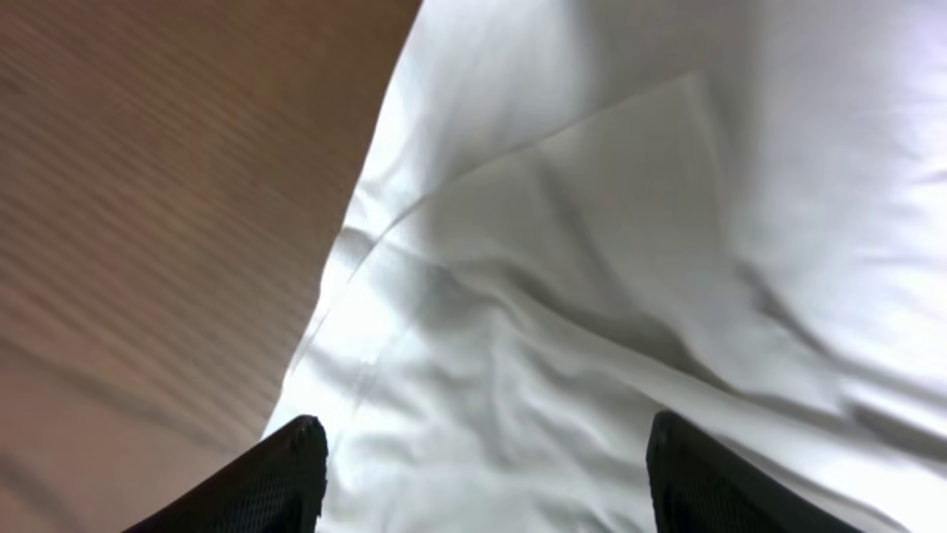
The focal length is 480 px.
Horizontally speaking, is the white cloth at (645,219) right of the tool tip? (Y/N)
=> Y
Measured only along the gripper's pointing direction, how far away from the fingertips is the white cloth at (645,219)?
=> 9.1 cm
